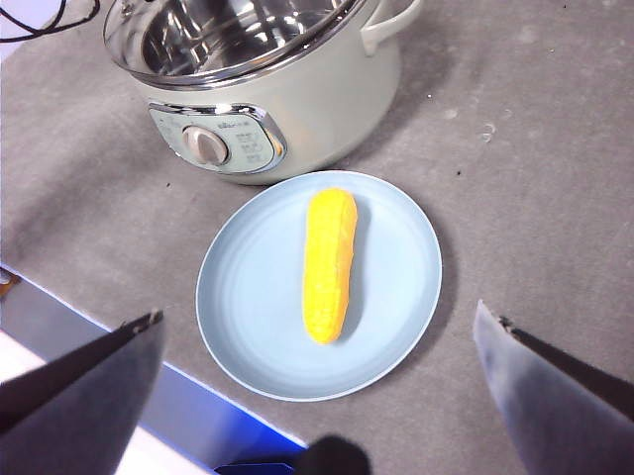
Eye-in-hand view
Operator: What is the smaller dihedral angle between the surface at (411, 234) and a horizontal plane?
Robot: Approximately 27°.
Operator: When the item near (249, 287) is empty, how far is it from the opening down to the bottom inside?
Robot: Approximately 17 millimetres.
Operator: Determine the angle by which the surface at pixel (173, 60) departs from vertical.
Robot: Approximately 11°.
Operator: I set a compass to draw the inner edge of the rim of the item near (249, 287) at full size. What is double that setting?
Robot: Approximately 193 millimetres.
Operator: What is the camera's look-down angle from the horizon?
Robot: Approximately 55°.
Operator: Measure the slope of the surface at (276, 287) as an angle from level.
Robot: Approximately 0°.
